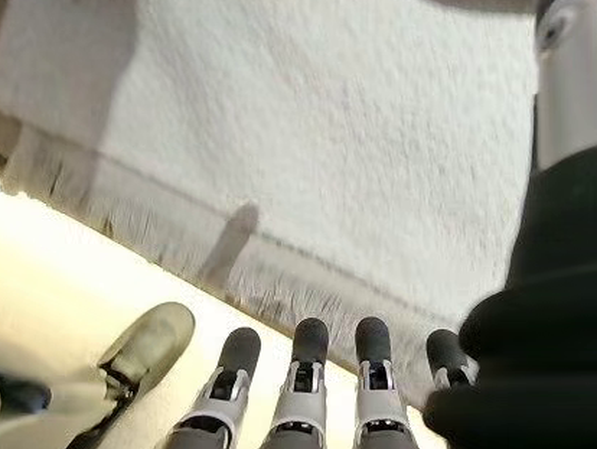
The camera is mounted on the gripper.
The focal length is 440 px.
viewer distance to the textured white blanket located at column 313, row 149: 299 millimetres
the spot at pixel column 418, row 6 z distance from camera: 276 millimetres
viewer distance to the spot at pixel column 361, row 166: 299 millimetres
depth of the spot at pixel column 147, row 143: 309 millimetres
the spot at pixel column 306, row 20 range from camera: 284 millimetres
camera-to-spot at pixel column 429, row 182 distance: 297 millimetres
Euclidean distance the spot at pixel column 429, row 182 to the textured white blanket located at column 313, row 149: 82 millimetres
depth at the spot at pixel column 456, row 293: 311 millimetres
